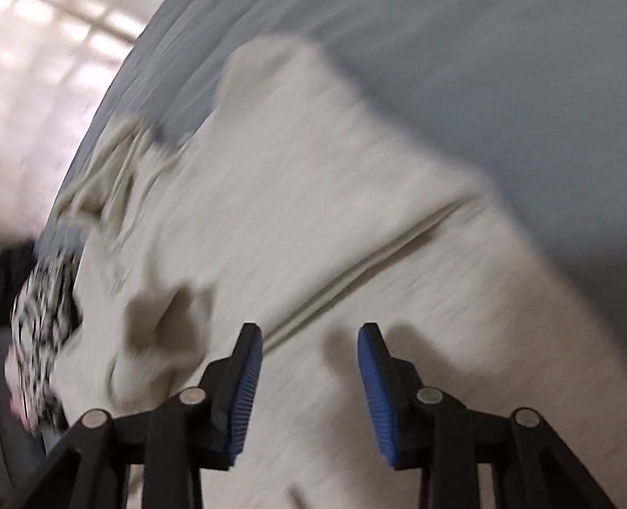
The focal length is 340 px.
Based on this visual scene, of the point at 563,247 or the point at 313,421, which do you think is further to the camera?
the point at 313,421

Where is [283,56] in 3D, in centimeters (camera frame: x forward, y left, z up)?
(22.4, 2.3, 15.1)

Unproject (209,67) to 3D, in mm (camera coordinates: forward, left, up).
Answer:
(379, 138, 248)

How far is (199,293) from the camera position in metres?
0.230

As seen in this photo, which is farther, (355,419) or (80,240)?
(80,240)

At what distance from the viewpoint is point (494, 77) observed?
0.470 ft

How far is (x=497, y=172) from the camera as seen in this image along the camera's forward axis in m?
0.135

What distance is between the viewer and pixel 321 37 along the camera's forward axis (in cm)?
24.7

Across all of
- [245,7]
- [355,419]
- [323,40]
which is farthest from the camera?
[245,7]

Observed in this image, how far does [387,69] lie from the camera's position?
192 mm

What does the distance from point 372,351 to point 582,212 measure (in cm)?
10.5

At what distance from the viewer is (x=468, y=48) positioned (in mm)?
157

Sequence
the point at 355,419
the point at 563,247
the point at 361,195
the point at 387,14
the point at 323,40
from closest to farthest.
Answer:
the point at 563,247
the point at 355,419
the point at 361,195
the point at 387,14
the point at 323,40

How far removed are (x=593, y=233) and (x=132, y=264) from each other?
0.402 m

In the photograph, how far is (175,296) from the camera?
9.01 inches

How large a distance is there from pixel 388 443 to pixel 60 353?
1.791ft

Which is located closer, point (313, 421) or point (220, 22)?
point (313, 421)

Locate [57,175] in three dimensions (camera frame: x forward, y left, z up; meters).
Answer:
(1.102, 1.098, 0.330)

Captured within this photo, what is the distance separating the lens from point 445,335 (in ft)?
0.424

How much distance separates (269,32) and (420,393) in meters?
0.370

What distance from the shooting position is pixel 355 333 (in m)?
0.157

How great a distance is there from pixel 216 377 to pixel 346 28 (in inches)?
10.58

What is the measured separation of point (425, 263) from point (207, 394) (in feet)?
0.349
